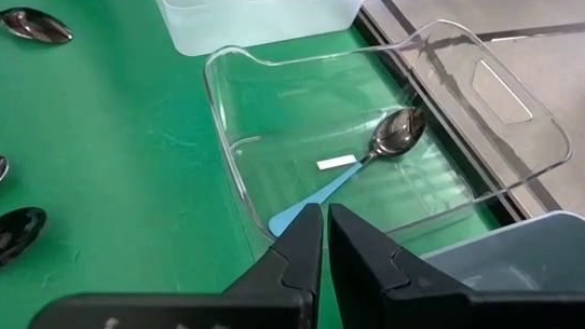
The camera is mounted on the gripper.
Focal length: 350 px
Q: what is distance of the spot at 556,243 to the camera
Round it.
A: 0.27 m, roughly.
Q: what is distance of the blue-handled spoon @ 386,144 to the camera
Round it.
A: 0.35 m, roughly.
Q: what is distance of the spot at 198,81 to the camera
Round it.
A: 0.38 m, roughly.
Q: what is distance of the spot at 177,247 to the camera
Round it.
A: 0.28 m, roughly.
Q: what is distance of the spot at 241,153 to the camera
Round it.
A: 0.34 m, roughly.
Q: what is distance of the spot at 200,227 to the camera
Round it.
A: 0.29 m, roughly.
